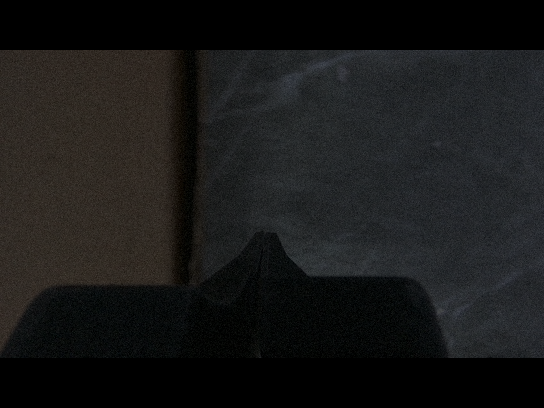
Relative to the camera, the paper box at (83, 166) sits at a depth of 6.5 inches.
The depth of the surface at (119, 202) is 6.8 inches.
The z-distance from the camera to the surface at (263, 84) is 6.2 inches.
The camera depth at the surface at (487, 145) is 7.1 inches.
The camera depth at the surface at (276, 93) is 6.3 inches.
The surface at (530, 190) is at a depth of 7.6 inches.
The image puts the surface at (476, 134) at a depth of 7.0 inches.
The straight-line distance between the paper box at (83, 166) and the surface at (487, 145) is 10.0 inches.
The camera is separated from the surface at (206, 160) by 6.6 inches.
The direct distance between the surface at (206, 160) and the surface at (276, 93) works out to 2.2 inches.
